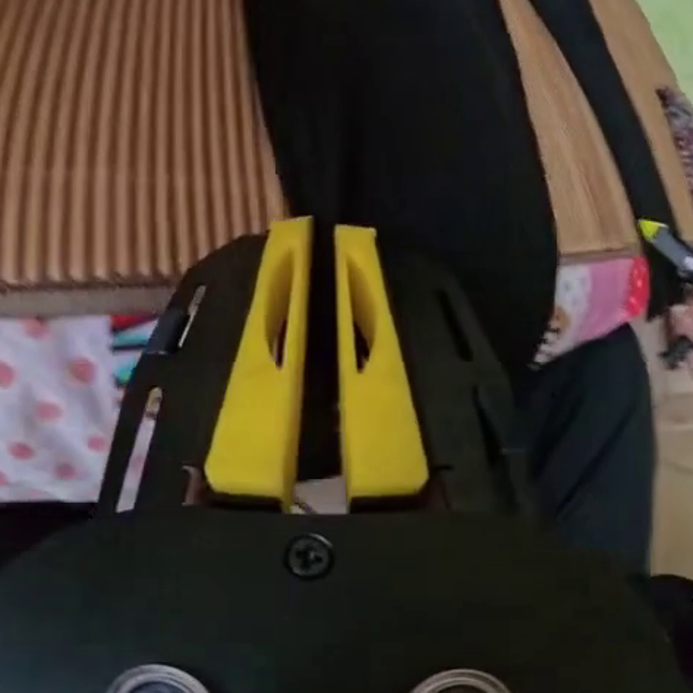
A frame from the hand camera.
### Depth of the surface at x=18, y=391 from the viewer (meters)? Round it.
Approx. 0.12 meters.

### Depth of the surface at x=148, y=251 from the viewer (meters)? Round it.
Approx. 0.13 meters.

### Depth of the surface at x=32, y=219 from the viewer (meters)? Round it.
Approx. 0.11 meters.

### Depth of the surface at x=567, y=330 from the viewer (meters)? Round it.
Approx. 0.32 meters.

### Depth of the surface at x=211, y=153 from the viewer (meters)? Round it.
Approx. 0.15 meters.

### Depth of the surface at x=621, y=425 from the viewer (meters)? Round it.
Approx. 0.39 meters.

